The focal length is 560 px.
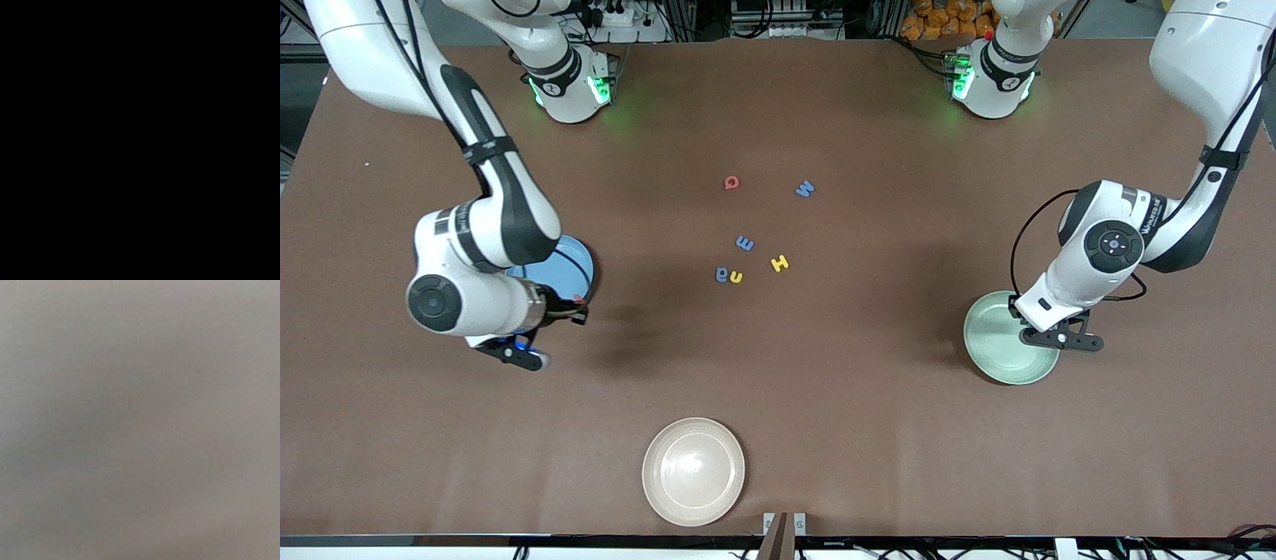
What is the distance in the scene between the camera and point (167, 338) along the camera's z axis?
26.9 centimetres

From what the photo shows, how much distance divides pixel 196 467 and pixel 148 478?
2.5 centimetres

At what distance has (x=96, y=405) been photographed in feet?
0.93

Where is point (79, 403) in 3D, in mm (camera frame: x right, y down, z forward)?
(-28, -7, 283)

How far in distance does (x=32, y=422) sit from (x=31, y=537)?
63 millimetres

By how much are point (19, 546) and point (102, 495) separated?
55 mm

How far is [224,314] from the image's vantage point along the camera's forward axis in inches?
10.30

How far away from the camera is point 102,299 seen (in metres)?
0.27

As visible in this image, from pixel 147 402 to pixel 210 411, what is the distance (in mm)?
31

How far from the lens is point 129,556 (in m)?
0.30

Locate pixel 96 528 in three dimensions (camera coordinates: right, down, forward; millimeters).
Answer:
(-22, 58, 300)

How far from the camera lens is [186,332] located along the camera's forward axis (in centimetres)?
26.7

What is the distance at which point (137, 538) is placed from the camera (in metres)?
0.30

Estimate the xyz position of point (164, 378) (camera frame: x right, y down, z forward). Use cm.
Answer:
(1.2, -2.0, 27.4)

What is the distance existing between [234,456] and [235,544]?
0.162ft

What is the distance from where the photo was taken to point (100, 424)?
28.5 centimetres

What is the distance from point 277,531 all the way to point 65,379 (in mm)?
131

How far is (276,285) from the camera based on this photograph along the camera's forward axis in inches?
10.03
